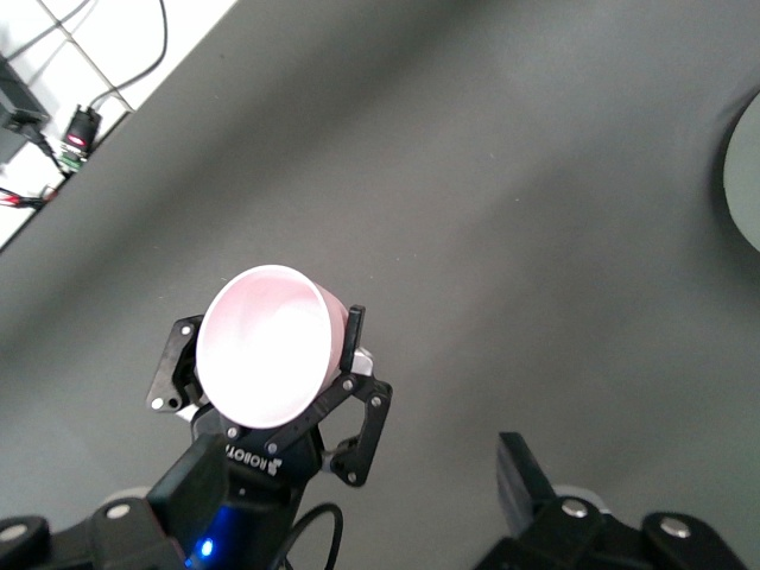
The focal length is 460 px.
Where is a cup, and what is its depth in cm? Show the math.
Pixel: (273, 327)
Opposite edges: (209, 308), (326, 387)
Span in pixels = √((326 − 209)² + (387 − 308)²) = 141 px
True span ≈ 7.7 cm
Depth = focal length × true span ÷ span in pixels = 460 × 7.7 ÷ 141 = 25.1 cm
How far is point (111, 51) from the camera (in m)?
0.60
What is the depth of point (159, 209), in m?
0.63
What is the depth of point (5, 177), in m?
0.65
